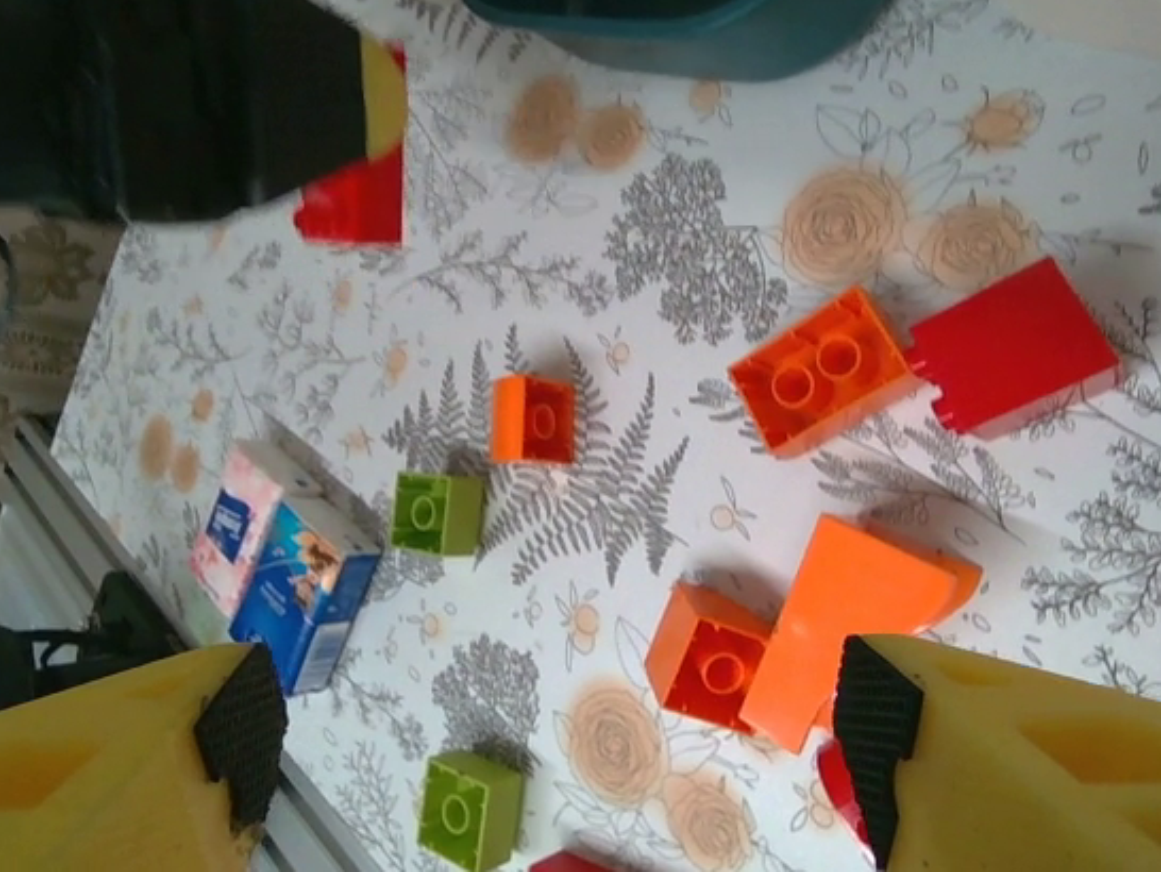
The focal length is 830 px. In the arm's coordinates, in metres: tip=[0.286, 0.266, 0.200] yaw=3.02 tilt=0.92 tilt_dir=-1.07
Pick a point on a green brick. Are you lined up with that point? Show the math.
Green brick: at (470, 798)
Where the gripper would land if lowered vertically: (920, 621)
Offset right in the image ≈ -0.168 m
Offset up in the image ≈ -0.064 m
Image right, in the arm's axes = (cos(yaw), sin(yaw)) = (cos(3.02), sin(3.02)) = (-0.993, 0.121)
Image up, in the arm's axes = (-sin(yaw), cos(yaw)) = (-0.121, -0.993)
Move = offset right × image right + offset up × image up = -0.168 × (-0.993, 0.121) + (-0.064) × (-0.121, -0.993) = (0.175, 0.043) m
Goal = tip + move = (0.286, 0.266) + (0.175, 0.043) = (0.461, 0.309) m
Distance to move = √(0.175² + 0.043²) = 0.180 m
Lined up (within 0.02 m)? 0.180 ≥ 0.02, so no
